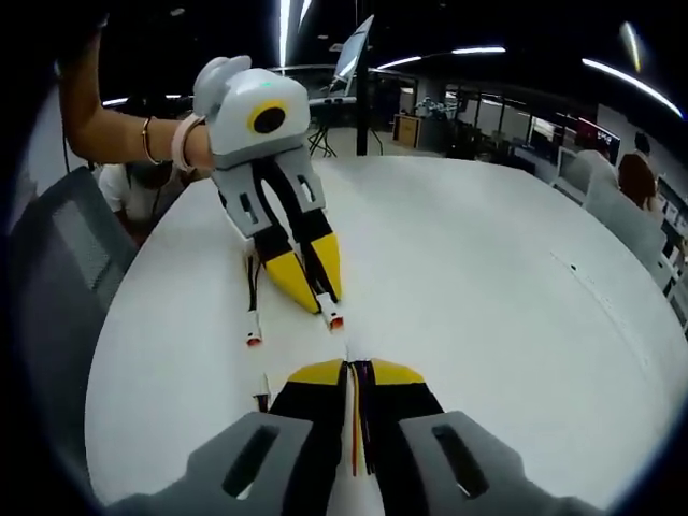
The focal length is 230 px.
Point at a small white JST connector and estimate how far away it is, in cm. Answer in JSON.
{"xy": [333, 317], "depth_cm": 15.6}
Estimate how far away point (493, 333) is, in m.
0.15
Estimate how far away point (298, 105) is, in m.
0.12
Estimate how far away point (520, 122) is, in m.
3.03
